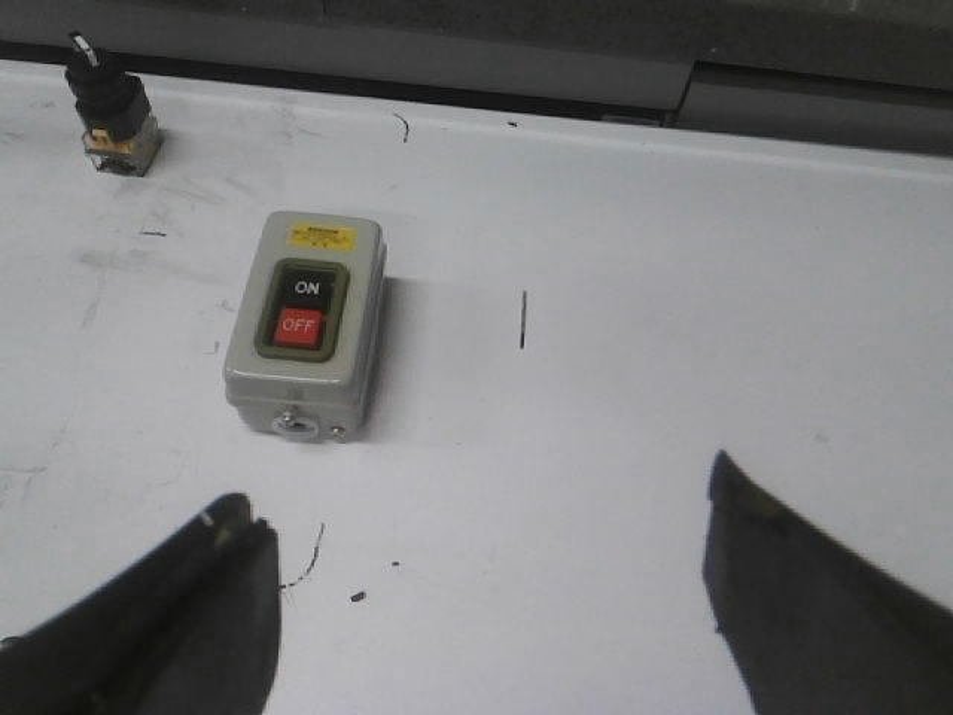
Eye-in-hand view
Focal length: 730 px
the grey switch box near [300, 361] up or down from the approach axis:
Down.
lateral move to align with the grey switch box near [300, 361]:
Left 7.7 cm.
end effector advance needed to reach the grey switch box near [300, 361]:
18.7 cm.
